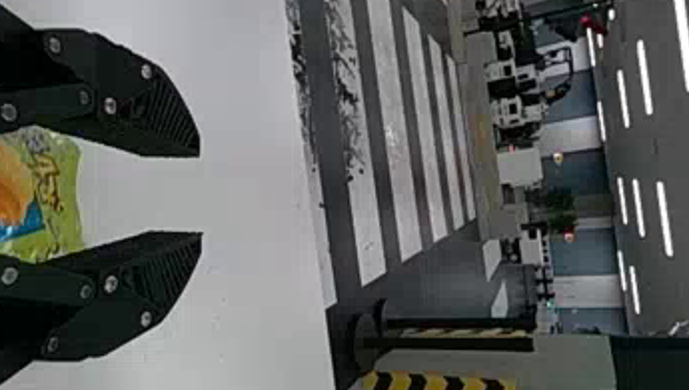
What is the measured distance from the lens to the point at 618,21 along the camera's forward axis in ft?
28.494

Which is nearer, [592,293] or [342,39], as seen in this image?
[342,39]

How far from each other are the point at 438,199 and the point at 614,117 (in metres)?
8.819

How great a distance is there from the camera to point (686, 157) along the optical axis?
576.7cm

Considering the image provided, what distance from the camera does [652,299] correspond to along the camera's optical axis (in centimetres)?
896.0

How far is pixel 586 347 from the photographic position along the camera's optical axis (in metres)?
2.489

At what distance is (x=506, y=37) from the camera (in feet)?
27.862

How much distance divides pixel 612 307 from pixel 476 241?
33.882ft

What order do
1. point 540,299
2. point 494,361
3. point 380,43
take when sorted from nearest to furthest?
1. point 494,361
2. point 380,43
3. point 540,299

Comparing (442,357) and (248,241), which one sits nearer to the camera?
(248,241)

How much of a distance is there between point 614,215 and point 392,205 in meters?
12.790

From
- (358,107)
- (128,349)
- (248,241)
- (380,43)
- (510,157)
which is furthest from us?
(510,157)

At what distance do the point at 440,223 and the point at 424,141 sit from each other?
2.779ft

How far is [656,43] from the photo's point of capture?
6.439 m

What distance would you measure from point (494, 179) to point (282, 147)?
7.166 m

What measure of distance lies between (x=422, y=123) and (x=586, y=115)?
1200.1cm

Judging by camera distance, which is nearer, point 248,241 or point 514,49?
point 248,241

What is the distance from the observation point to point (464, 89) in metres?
6.556

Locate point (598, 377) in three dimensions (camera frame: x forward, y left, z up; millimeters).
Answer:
(2154, -1254, -901)

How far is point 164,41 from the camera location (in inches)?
16.61

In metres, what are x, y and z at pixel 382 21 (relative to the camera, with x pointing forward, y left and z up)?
(3.486, -0.304, 1.402)

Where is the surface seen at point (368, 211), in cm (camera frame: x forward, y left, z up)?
(277.9, -15.1, -10.2)

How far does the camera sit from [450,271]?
449.9 cm
